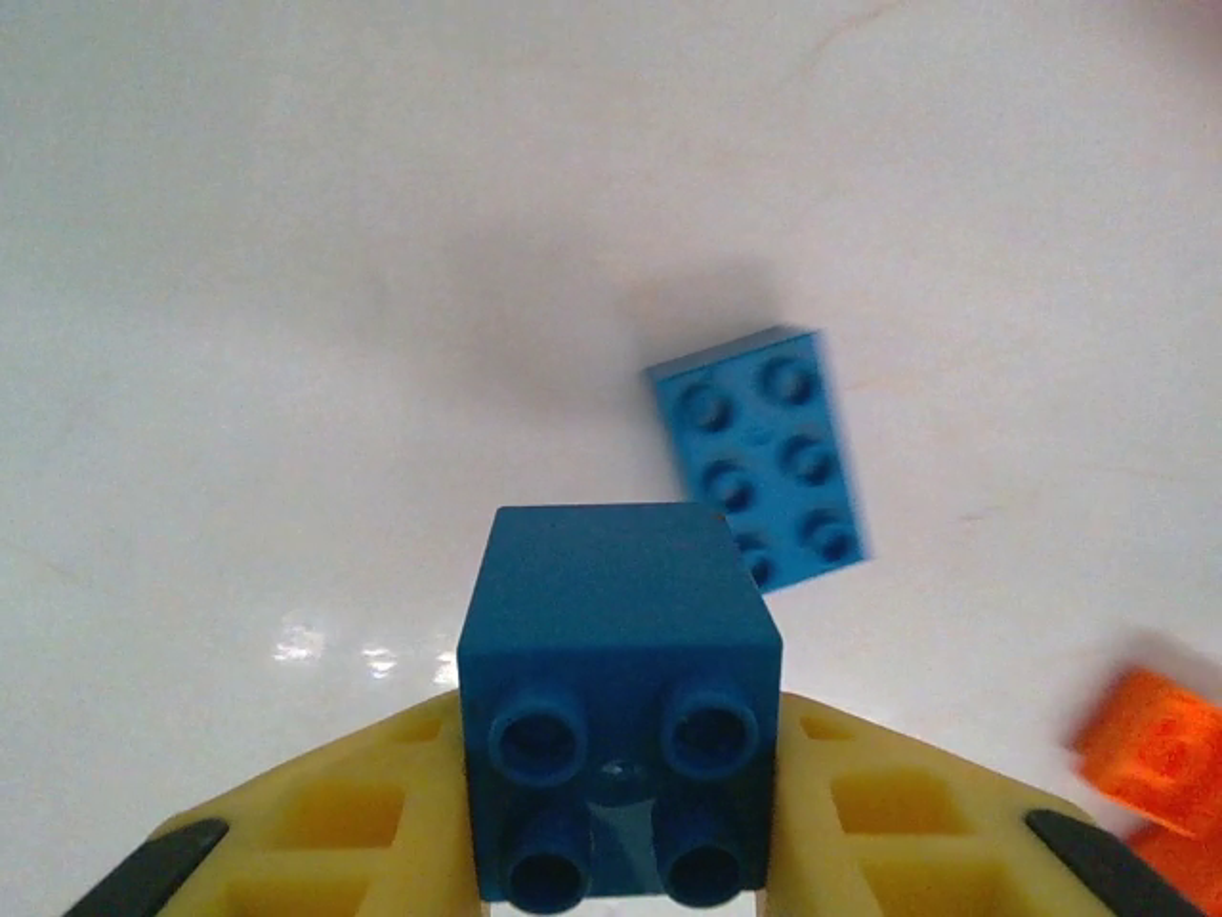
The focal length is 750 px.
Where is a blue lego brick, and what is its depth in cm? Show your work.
Position in the image: (621, 640)
Edges: (463, 711), (778, 704)
Size in pixels = sqrt((778 - 463)^2 + (711 - 704)^2) = 315 px
Real size: about 3.1 cm
Distance from the camera = focal length * real size / size in pixels = 750 * 3.1 / 315 = 7.4 cm
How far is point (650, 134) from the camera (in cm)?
14.5
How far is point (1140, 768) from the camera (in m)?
0.182
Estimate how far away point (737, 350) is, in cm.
14.3
